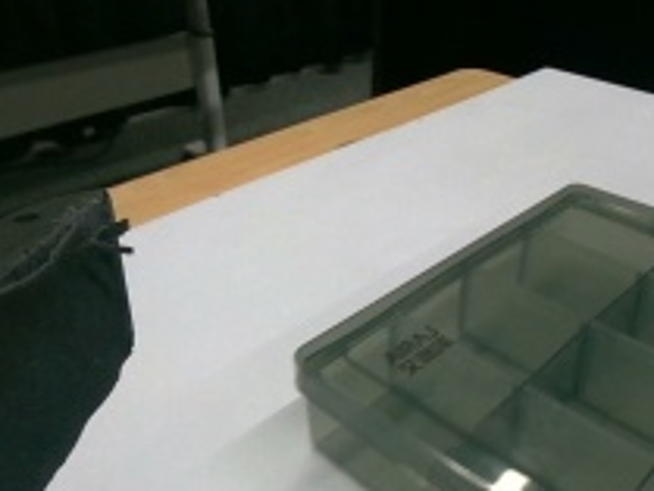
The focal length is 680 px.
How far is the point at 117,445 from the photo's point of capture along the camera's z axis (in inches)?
10.98

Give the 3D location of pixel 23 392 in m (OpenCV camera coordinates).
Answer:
(-0.030, 0.015, 0.072)

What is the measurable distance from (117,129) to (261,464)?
2112 millimetres

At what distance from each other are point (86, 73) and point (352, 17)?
125.1 centimetres

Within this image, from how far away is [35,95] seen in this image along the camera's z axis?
1658 millimetres

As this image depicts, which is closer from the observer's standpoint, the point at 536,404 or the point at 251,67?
the point at 536,404

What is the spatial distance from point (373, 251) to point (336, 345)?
14.1 centimetres

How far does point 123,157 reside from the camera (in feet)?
7.056

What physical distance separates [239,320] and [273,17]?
2295mm

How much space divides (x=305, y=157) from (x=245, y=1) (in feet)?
6.577

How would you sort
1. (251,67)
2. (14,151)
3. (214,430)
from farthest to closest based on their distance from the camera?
(251,67) → (14,151) → (214,430)

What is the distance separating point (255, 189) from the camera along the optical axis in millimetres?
465

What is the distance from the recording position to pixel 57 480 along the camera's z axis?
0.872 ft

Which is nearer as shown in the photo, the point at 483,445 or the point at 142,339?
the point at 483,445

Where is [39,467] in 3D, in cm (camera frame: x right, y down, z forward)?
(-2.9, 2.3, 7.4)

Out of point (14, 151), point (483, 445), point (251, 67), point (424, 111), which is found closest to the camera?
point (483, 445)

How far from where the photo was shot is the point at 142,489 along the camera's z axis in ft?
0.850

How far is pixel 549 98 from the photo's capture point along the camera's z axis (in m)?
0.608

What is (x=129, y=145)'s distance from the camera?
221.0 cm

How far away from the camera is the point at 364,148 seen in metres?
0.519

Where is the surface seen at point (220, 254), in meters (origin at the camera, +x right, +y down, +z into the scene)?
(-0.059, 0.005, 0.396)

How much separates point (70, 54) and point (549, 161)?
1.765 metres

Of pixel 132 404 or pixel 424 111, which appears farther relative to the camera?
pixel 424 111
